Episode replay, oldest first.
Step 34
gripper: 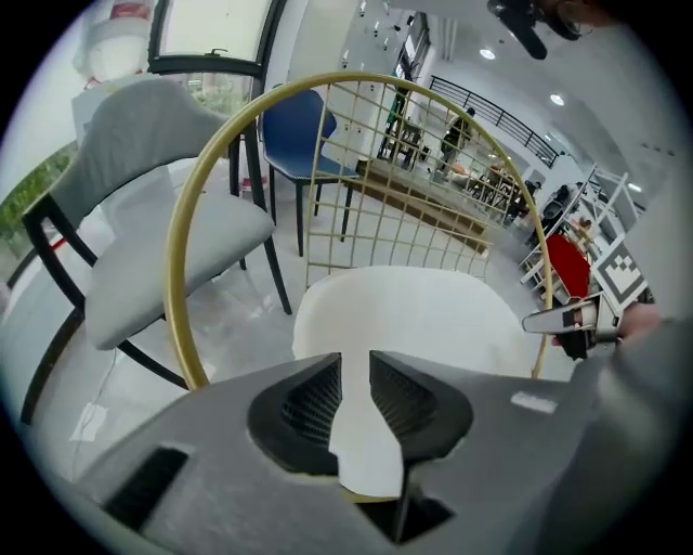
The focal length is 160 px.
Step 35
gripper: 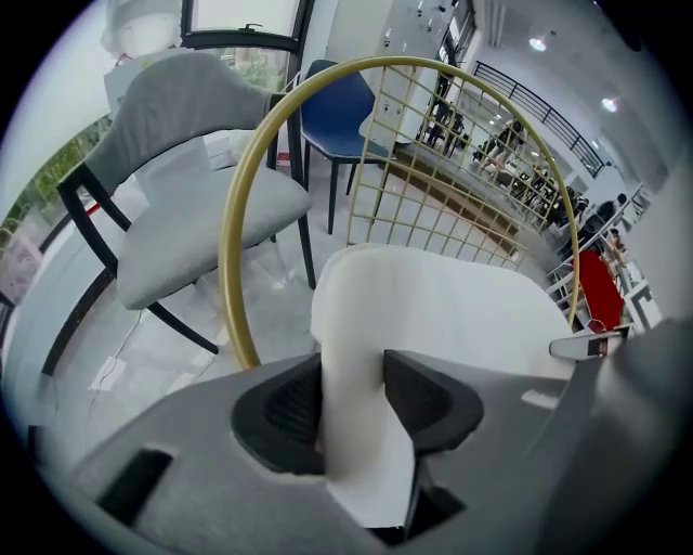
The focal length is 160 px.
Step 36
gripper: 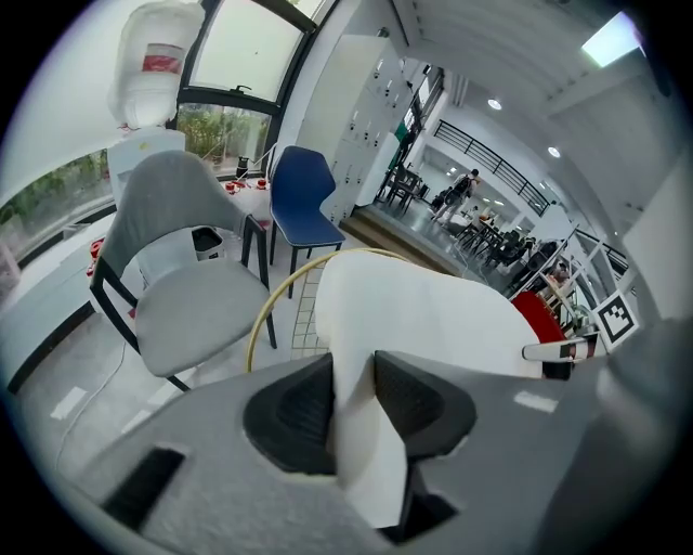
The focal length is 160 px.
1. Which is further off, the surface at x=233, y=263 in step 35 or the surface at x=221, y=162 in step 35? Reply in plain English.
The surface at x=221, y=162 in step 35 is further.
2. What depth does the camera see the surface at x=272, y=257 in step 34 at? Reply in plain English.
Looks like 46.0 cm.
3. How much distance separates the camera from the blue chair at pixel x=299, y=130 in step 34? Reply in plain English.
It's about 69.0 cm away.
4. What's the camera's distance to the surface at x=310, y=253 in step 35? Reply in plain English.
Roughly 54.6 cm.
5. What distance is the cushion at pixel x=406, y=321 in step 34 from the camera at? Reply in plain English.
Maybe 22.2 cm.
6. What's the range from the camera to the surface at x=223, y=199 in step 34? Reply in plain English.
32.6 cm, roughly.
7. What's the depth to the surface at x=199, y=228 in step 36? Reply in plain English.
Close to 84.4 cm.
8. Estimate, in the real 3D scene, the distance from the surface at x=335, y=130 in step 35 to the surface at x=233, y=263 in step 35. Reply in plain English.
Looks like 102.1 cm.
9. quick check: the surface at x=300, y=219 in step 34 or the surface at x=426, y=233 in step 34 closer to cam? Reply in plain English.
Looks like the surface at x=300, y=219 in step 34.
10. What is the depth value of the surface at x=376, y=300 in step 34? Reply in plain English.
22.1 cm or so.
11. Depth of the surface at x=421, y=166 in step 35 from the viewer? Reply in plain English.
Around 161.8 cm.
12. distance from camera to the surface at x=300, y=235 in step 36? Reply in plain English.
Roughly 85.5 cm from the viewpoint.
